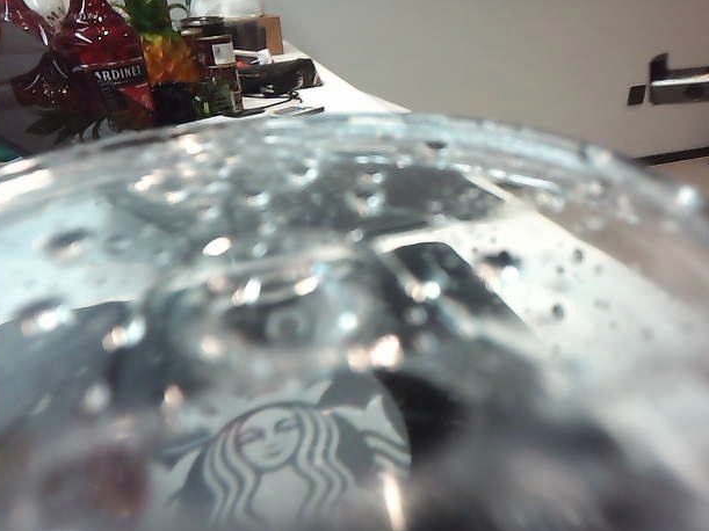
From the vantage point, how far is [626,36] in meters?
2.353

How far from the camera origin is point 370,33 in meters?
1.971

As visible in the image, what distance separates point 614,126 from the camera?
257.4cm

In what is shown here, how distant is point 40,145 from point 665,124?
2.913 metres

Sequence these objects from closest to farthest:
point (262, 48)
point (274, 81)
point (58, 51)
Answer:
point (58, 51)
point (274, 81)
point (262, 48)

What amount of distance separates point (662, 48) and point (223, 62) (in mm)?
2507

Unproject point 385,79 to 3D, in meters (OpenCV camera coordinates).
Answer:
(0.123, -0.730, 2.072)

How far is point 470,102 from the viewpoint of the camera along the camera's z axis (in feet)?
7.374

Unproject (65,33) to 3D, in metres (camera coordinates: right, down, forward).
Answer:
(-0.298, -0.241, 0.555)

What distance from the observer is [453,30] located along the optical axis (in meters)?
2.072

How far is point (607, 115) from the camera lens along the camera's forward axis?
2.525m

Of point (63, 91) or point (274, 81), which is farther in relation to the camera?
point (274, 81)

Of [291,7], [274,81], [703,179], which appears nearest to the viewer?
[274,81]

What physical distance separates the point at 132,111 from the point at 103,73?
48 millimetres

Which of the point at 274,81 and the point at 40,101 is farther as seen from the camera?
the point at 274,81

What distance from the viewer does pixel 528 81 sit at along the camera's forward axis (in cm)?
229.2

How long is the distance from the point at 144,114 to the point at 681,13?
2682mm

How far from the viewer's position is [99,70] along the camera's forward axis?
56.7 centimetres

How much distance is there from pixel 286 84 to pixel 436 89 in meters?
1.404

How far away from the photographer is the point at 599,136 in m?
2.570

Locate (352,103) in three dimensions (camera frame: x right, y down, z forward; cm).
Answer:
(-0.3, -24.8, 81.0)

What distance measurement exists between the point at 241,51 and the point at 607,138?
209.1cm

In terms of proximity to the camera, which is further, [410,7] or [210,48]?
[410,7]
